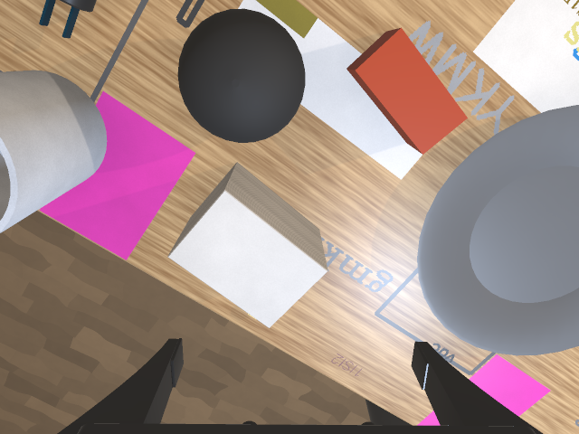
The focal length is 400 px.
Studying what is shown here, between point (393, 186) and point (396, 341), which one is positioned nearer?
point (393, 186)

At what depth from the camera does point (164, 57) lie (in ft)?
0.79

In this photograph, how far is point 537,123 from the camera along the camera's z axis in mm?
244

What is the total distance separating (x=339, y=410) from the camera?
4.680 ft

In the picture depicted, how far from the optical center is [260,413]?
1428 millimetres

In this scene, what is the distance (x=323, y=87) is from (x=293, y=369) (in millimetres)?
1256

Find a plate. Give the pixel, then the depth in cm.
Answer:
[509,240], 28.5 cm

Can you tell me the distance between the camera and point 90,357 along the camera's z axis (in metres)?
1.33

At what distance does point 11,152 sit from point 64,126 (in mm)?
47

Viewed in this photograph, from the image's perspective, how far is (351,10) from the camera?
233 millimetres

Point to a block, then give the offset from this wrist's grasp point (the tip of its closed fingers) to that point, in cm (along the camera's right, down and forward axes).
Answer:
[251, 247], offset (-2.5, -4.2, 4.7)

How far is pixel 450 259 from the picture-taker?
28.3 cm

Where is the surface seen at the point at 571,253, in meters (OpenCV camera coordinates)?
(0.202, 0.026, 0.289)

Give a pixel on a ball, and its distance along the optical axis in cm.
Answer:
(242, 75), 18.3 cm

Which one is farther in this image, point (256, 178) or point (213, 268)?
point (256, 178)

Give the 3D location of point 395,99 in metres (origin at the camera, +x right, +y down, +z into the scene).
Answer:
(0.058, -0.064, 0.220)

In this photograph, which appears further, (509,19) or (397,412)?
(397,412)

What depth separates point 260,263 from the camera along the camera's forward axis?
22.5cm

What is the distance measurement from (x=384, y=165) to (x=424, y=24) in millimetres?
86

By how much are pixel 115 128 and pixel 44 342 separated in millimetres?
1330
